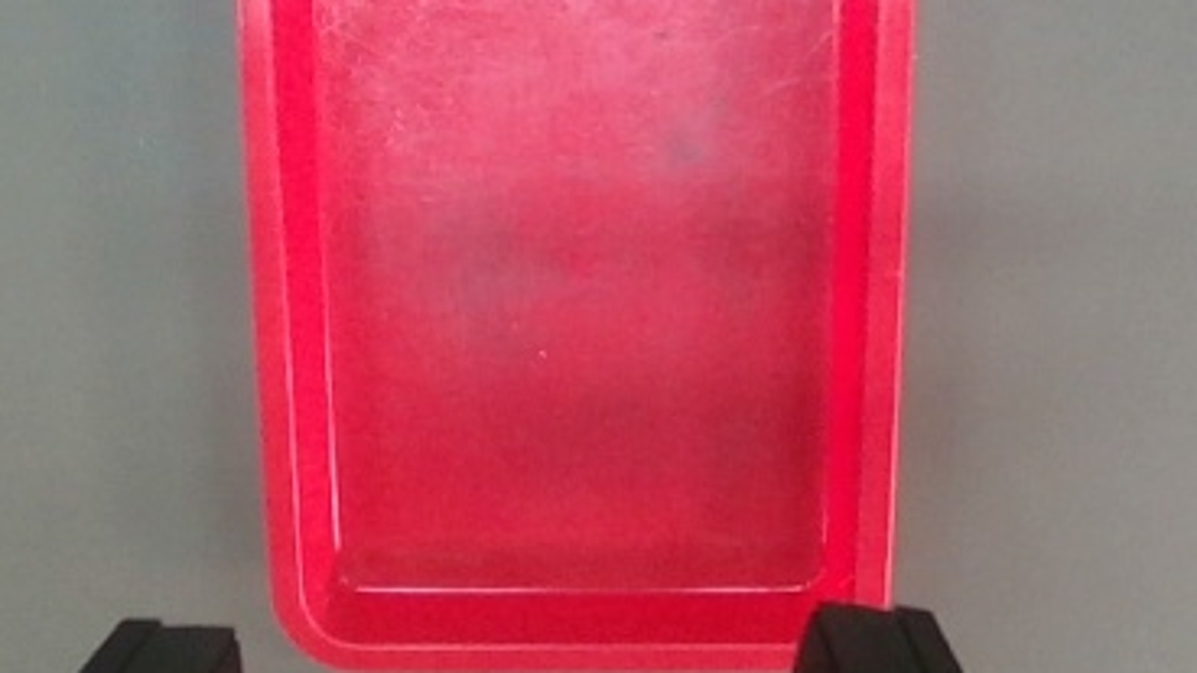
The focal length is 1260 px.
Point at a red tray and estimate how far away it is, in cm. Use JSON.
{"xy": [580, 121], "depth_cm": 52.8}
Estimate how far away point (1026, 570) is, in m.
0.567
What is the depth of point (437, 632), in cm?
55.0
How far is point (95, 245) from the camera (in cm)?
54.2
